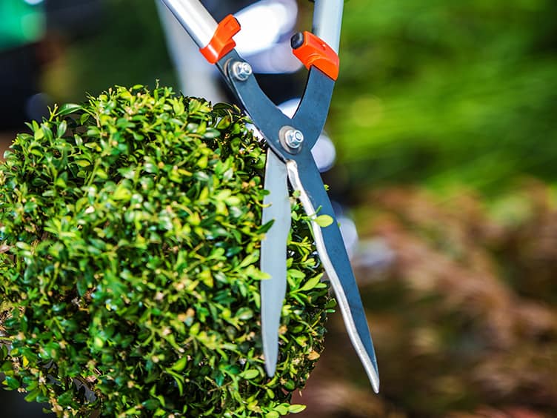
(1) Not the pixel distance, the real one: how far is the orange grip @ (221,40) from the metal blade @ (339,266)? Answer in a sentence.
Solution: The direct distance between the orange grip @ (221,40) and the metal blade @ (339,266) works out to 23.1 centimeters.
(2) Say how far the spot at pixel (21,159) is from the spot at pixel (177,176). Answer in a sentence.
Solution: The spot at pixel (21,159) and the spot at pixel (177,176) sit about 17.1 centimeters from each other.
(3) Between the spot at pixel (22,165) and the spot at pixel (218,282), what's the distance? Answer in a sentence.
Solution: The Euclidean distance from the spot at pixel (22,165) to the spot at pixel (218,282) measures 22.2 centimeters.
